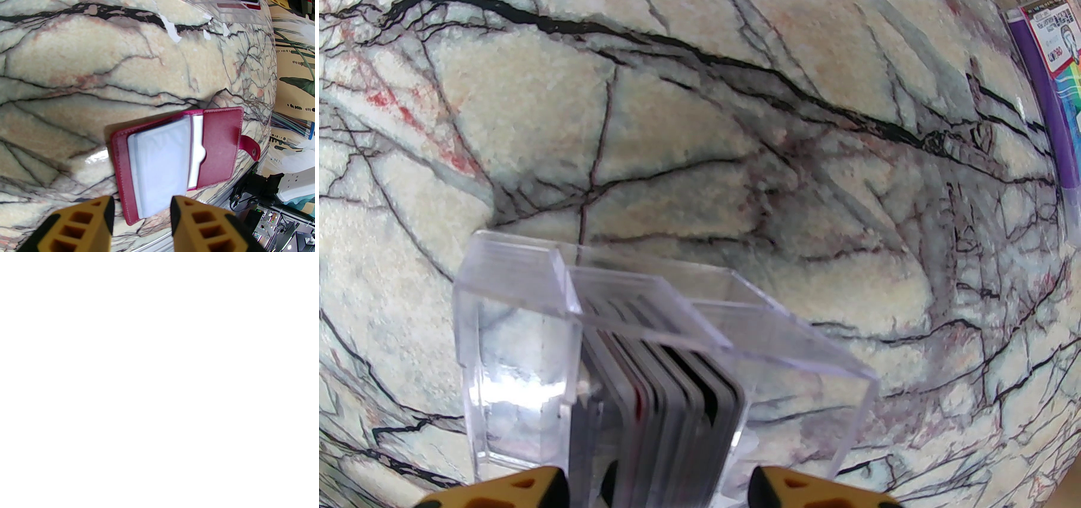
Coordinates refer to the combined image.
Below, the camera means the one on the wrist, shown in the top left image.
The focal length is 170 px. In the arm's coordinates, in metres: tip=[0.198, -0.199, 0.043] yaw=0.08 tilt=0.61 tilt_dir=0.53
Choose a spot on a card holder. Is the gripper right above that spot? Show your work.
Card holder: pixel (217, 147)
Going straight down, the gripper lands at: (107, 170)
Offset right in the image ≈ 0.124 m
Offset up in the image ≈ -0.002 m
Image right, in the arm's axes = (cos(yaw), sin(yaw)) = (cos(0.08), sin(0.08)) = (0.997, 0.080)
Image up, in the arm's axes = (-sin(yaw), cos(yaw)) = (-0.080, 0.997)
Move = offset right * image right + offset up * image up = 0.124 * (0.997, 0.080) + (-0.002) * (-0.080, 0.997) = (0.124, 0.008) m
Goal = tip + move = (0.198, -0.199) + (0.124, 0.008) = (0.322, -0.191) m
Length of the move = sqrt(0.124^2 + 0.008^2) = 0.124 m
Lined up (within 0.02 m)? 0.124 >= 0.02, so no
